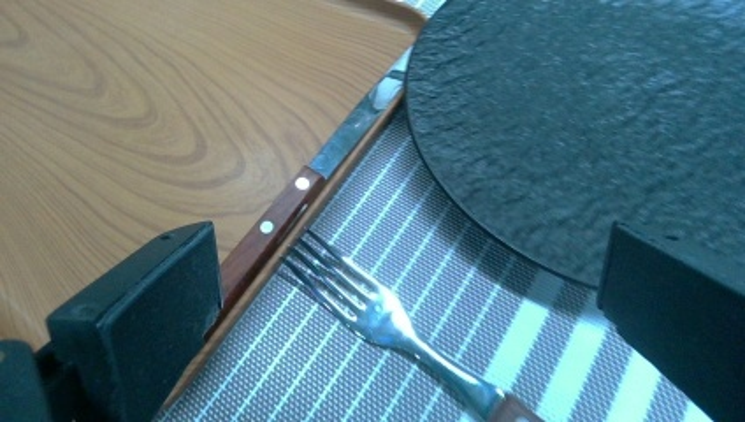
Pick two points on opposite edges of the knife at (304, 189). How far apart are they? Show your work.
Actual size ≈ 1.5 cm
Edges: (292, 179), (315, 198)
Apparent size = √((315 − 292)² + (198 − 179)²) = 30 px
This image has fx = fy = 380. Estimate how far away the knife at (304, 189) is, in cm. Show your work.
Distance from the camera = focal length × actual size ÷ apparent size = 380 × 1.5 ÷ 30 = 19.0 cm
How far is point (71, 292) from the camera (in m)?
0.18
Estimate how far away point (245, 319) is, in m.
0.17
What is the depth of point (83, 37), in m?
0.27
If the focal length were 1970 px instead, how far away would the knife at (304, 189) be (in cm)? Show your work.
Distance from the camera = focal length × actual size ÷ apparent size = 1970 × 1.5 ÷ 30 = 98.5 cm
